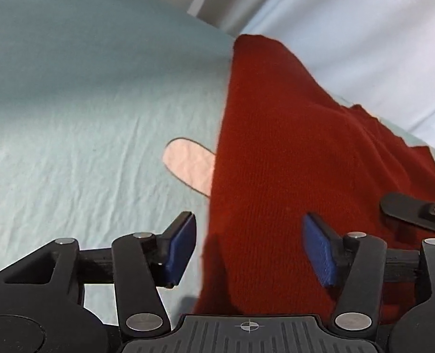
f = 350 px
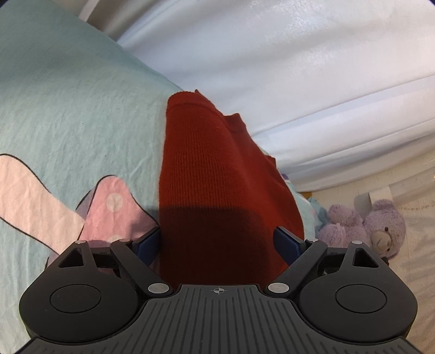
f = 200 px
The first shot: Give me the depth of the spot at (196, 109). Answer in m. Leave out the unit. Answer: 0.282
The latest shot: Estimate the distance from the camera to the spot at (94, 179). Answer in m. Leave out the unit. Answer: 0.126
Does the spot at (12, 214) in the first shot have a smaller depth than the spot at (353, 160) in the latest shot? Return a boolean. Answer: True
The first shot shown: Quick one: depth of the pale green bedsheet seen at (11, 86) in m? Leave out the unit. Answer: 0.211
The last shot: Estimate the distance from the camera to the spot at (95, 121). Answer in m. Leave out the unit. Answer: 0.137
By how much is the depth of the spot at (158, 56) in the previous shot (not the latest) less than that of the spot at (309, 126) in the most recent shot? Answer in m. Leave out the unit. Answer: 0.116
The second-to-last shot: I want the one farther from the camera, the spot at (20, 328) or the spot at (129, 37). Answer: spot at (129, 37)
